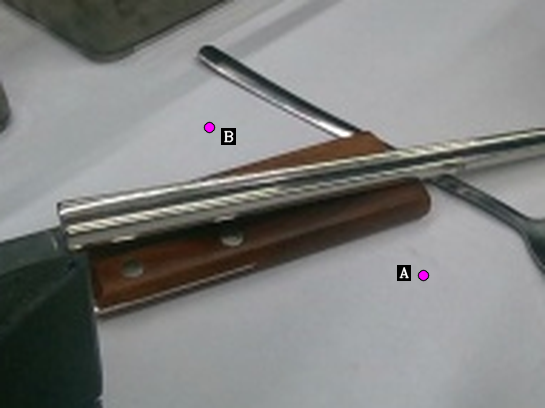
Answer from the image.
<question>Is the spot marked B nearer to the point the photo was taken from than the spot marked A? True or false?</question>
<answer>False</answer>
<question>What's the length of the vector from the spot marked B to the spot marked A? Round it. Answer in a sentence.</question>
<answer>That's roughly 9 centimetres.</answer>
